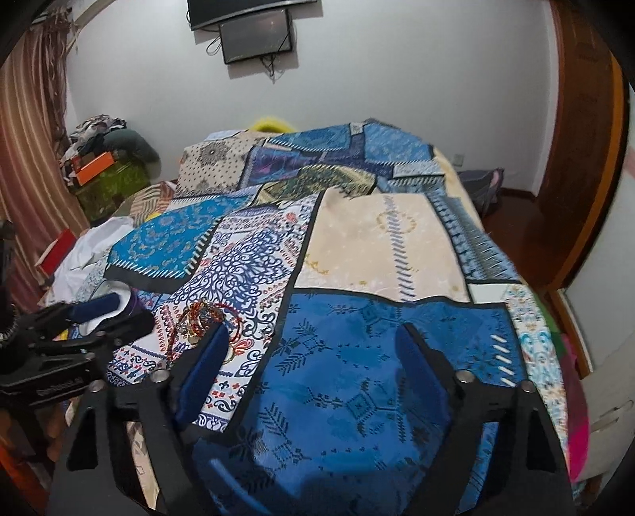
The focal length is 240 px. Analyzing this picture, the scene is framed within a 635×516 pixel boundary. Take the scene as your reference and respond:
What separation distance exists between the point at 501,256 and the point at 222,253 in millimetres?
362

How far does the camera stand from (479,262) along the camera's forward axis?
0.742 feet

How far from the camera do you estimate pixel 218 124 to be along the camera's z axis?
1.30 m

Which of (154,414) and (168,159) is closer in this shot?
(154,414)

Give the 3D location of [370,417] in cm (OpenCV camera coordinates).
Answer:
(3.4, 8.7, 11.5)

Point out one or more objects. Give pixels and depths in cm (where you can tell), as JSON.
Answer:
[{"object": "bedspread", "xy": [377, 357], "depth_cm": 15.0}, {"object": "jewelry", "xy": [202, 322]}, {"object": "box", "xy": [127, 307], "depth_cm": 22.0}, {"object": "white wall", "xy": [397, 71], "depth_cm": 100.5}, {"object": "mounted screen", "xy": [256, 35]}]

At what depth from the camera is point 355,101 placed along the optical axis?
1173mm

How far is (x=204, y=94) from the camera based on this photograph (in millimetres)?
1146

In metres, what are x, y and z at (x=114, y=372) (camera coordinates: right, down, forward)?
(-0.165, 0.093, 0.143)

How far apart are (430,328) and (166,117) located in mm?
1813

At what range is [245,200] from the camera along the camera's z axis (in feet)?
1.55

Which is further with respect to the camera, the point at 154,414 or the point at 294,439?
the point at 294,439

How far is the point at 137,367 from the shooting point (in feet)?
0.50

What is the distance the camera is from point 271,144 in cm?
67.5

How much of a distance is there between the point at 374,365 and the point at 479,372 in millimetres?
84

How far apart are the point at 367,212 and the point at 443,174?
289 millimetres

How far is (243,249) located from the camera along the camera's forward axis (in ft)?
0.81

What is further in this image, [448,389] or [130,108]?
[130,108]
